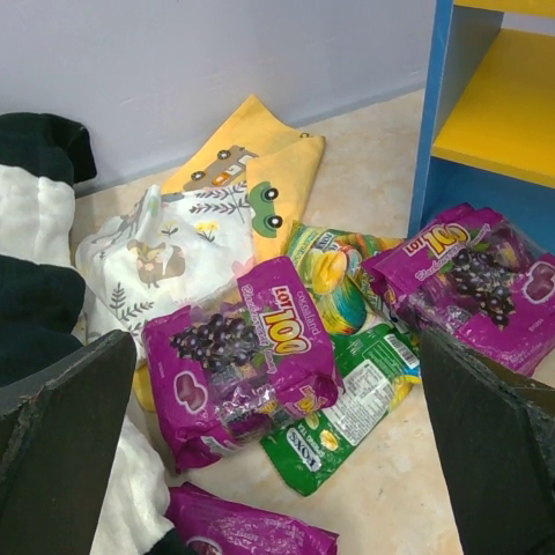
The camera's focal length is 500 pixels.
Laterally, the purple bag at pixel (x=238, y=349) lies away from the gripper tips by 3 cm to the left.
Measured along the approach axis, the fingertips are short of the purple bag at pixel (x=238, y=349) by 14 cm.
